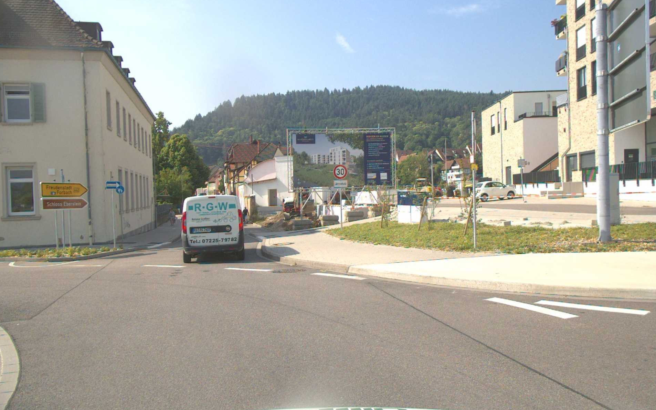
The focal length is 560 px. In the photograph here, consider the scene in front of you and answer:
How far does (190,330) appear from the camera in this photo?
6.73 m

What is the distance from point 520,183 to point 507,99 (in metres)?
19.8

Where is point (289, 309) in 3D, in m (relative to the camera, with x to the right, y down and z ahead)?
(-0.54, 1.41, 7.87)

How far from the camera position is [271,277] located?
1146 cm

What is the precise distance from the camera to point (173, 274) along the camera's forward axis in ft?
42.0

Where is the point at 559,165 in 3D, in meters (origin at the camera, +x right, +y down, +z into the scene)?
(20.69, -3.35, 49.43)

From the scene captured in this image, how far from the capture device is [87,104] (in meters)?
25.7

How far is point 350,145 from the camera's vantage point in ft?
110

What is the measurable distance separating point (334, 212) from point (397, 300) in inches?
1222

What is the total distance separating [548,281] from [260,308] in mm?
4596

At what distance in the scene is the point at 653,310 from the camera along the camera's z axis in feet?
23.6

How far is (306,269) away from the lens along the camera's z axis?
12.7 meters

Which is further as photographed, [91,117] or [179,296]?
[91,117]

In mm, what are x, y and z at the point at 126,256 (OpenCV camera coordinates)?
(-6768, 1645, 18740)

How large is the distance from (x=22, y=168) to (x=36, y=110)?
8.53 ft

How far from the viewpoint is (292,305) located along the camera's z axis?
26.8 ft

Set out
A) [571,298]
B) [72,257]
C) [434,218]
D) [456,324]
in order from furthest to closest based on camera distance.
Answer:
[434,218], [72,257], [571,298], [456,324]

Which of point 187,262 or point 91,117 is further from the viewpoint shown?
point 91,117

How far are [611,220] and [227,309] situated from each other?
12774 millimetres

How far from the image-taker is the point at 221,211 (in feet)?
50.3

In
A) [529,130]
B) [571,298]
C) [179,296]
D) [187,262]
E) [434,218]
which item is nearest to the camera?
[571,298]

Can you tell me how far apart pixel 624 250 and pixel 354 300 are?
7233mm

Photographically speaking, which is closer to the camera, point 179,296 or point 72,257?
point 179,296
